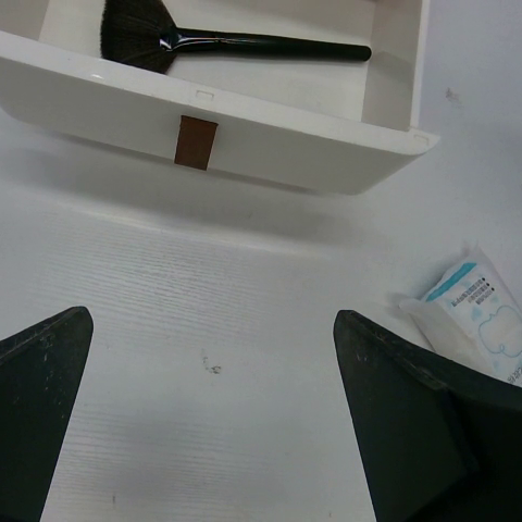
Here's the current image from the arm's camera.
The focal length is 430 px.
Q1. Camera view: the black brush left or right of the gripper? Reply in plain English.
A1. Going by the photo, left.

Q2. Tell me how much farther the gripper must advance to line up with the black brush. Reply in plain English.
A2. 0.207 metres or so.

